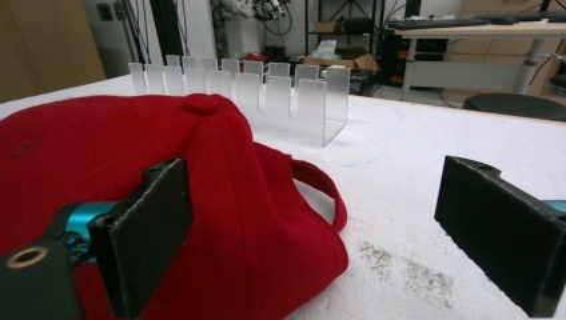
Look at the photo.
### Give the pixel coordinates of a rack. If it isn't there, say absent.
<247, 96>

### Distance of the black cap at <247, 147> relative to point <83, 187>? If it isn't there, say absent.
absent

